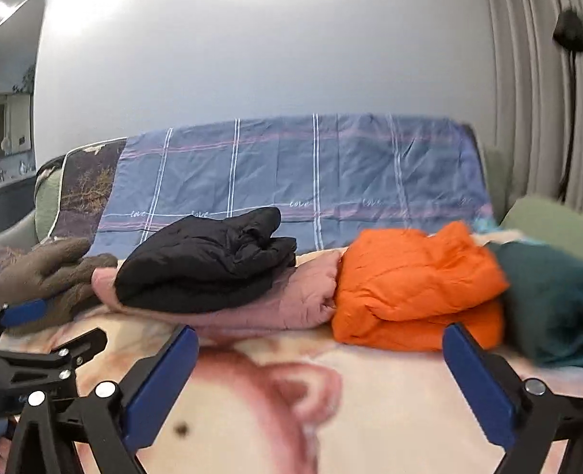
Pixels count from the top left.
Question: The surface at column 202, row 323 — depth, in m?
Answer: It's roughly 0.400 m from the lens.

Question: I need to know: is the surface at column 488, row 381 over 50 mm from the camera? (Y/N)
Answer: Y

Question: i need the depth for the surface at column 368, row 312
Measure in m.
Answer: 0.330 m from the camera.

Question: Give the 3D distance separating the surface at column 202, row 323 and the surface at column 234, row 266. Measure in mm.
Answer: I get 116 mm.

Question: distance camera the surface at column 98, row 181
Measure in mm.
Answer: Approximately 1140 mm.

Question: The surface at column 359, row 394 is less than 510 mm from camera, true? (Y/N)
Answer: Y

